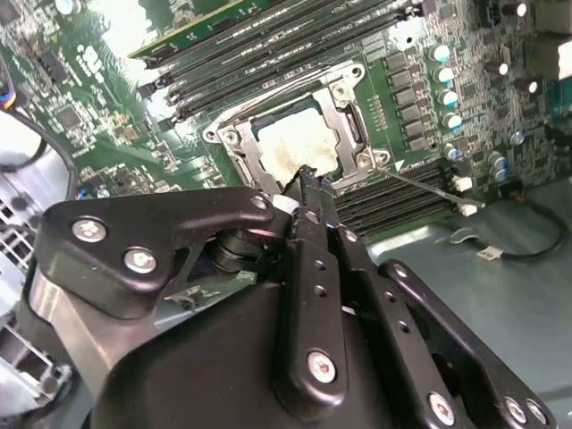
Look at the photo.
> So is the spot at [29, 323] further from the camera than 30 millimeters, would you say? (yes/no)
yes
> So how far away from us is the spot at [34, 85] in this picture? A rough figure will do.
The scene depth at the spot at [34, 85] is 204 millimeters.
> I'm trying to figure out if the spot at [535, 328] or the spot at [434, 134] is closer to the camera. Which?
Between the spot at [535, 328] and the spot at [434, 134], the lens is nearest to the spot at [535, 328].
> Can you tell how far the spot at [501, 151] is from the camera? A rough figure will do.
In camera coordinates, the spot at [501, 151] has a depth of 226 millimeters.
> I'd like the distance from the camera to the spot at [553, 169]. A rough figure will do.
The z-distance from the camera to the spot at [553, 169] is 232 millimeters.
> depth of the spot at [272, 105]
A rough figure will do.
From the viewpoint of this photo, the spot at [272, 105] is 207 millimeters away.
